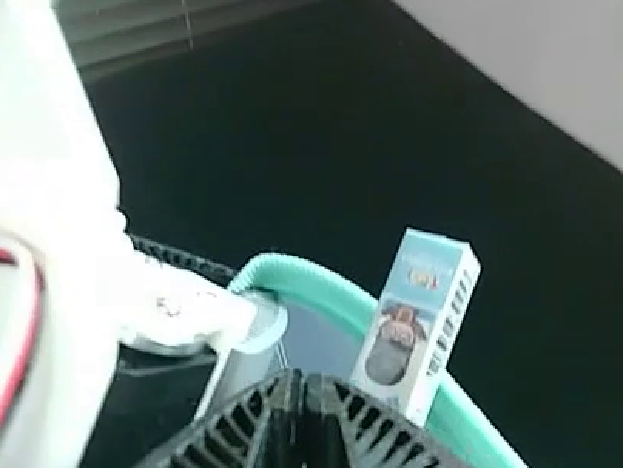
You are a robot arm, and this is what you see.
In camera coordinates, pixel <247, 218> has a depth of 50.8cm.
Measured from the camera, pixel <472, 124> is 57.8cm away.
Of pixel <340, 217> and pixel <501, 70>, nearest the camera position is pixel <340, 217>.
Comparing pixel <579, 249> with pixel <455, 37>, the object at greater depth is pixel <455, 37>.
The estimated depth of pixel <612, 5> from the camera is 48.6cm.
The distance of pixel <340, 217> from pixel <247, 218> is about 6.7cm.
